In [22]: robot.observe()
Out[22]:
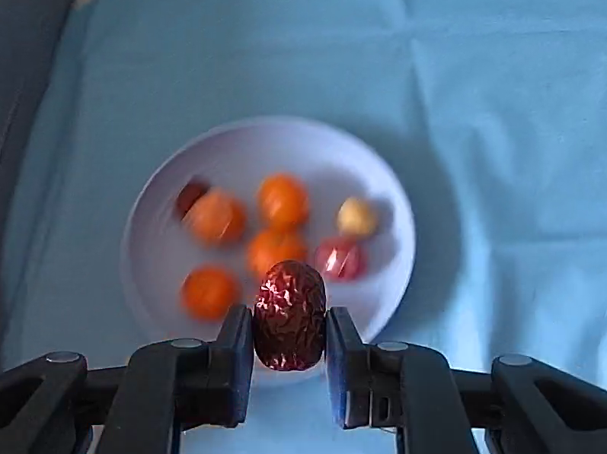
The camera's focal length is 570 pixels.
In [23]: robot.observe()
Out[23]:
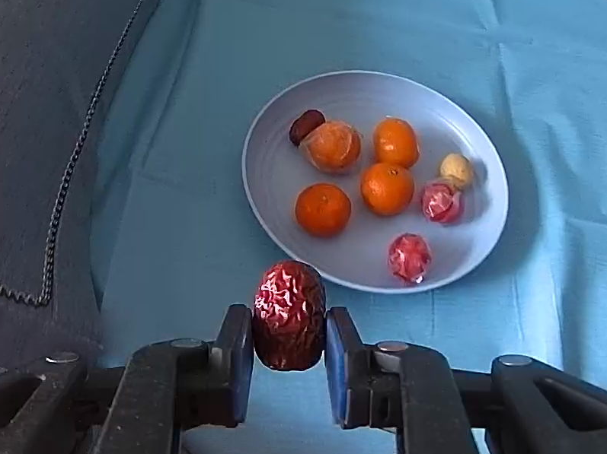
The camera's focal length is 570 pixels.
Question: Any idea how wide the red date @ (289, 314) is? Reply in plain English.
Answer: The red date @ (289, 314) has a width of 0.018 metres.

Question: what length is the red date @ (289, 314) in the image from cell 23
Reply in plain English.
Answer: At its longest, the red date @ (289, 314) in the image from cell 23 measures roughly 0.029 metres.

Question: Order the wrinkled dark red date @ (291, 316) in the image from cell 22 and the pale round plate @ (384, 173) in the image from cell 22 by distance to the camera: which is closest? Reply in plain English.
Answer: Of the wrinkled dark red date @ (291, 316) in the image from cell 22 and the pale round plate @ (384, 173) in the image from cell 22, the shallower in depth is the wrinkled dark red date.

